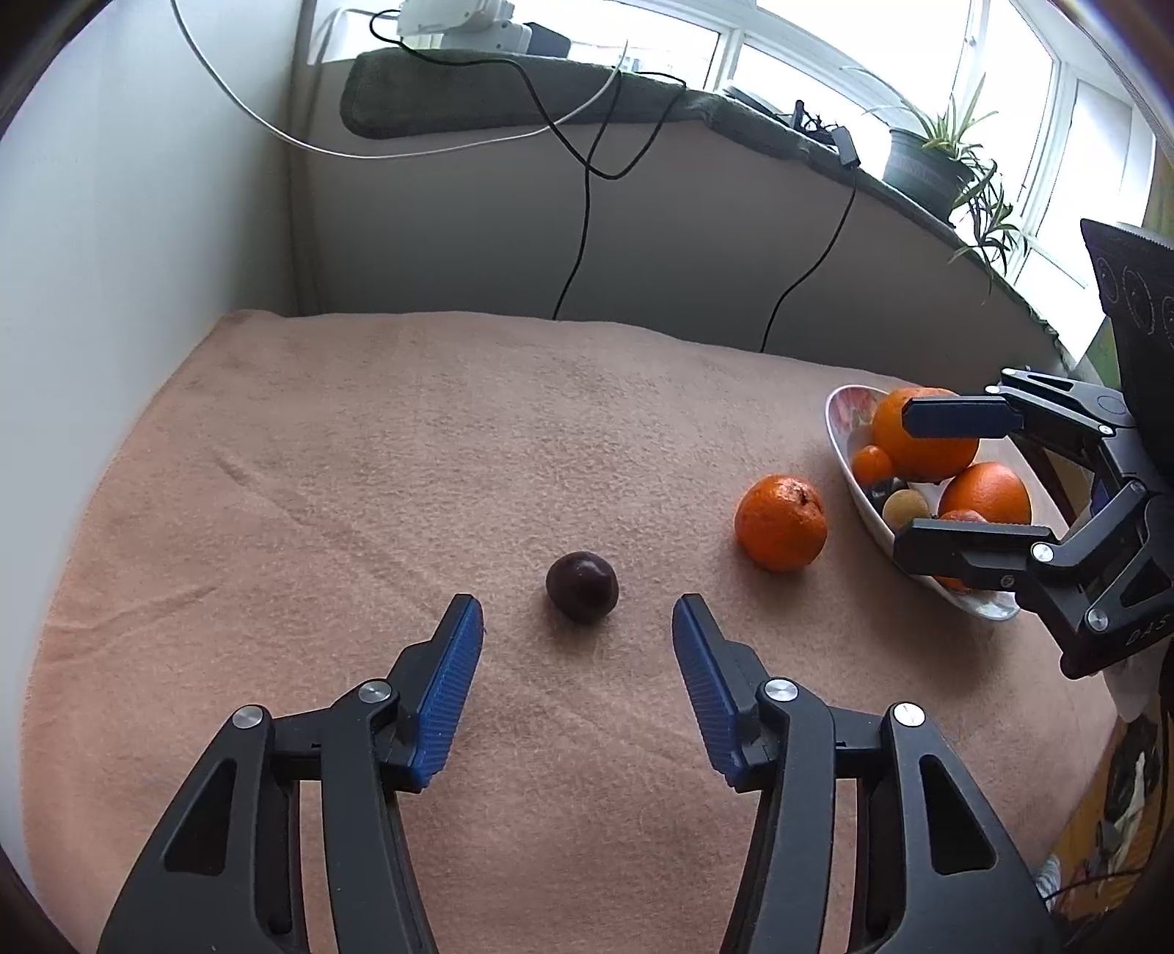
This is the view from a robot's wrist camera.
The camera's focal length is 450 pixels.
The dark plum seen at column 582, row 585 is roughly 0.025 m across.
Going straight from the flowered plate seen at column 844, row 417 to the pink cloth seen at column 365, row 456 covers 0.259 m.
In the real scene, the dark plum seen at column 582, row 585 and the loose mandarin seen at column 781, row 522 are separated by 0.082 m, point to point.
